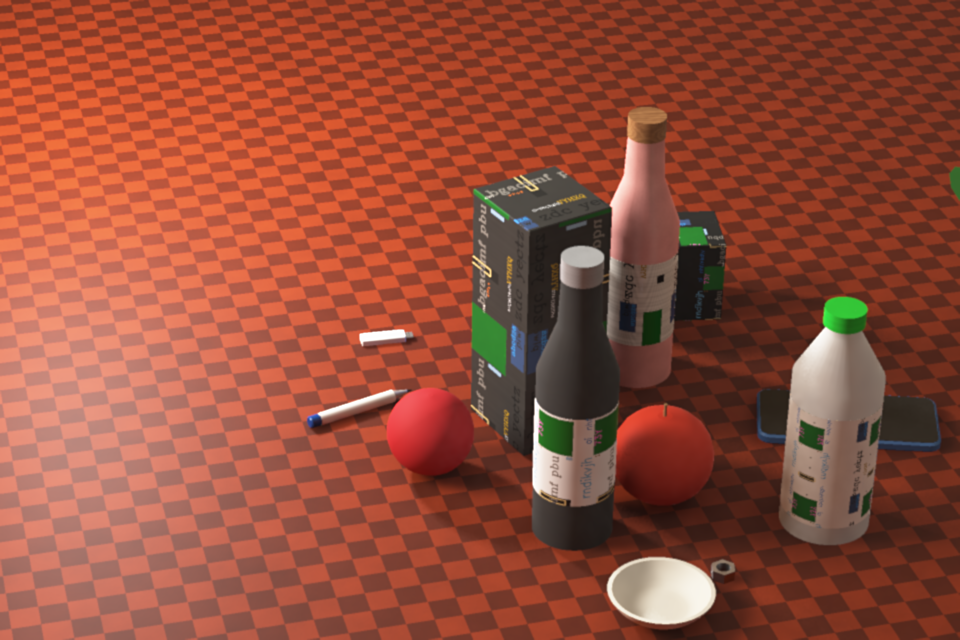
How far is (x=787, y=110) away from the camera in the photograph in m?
2.38

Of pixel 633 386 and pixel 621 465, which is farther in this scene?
pixel 633 386

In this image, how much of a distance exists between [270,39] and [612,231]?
74.0cm

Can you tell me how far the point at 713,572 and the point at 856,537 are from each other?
12.2 centimetres

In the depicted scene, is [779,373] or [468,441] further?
[779,373]

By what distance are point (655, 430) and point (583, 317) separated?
14.3cm

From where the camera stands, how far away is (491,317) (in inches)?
72.41

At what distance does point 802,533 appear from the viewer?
1.77 meters

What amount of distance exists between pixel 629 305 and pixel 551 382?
233 millimetres

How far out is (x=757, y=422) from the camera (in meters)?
1.89

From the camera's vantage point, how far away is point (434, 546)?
175.6cm

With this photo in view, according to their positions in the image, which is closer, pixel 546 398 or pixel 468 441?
pixel 546 398

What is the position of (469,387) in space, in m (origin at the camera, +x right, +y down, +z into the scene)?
(-0.009, 0.055, 1.940)

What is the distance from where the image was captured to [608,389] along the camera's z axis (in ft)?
5.55

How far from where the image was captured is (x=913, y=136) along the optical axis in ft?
7.66

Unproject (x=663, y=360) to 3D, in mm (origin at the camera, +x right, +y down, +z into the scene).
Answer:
(149, 33, 1940)

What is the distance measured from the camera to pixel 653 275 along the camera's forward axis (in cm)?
188.9
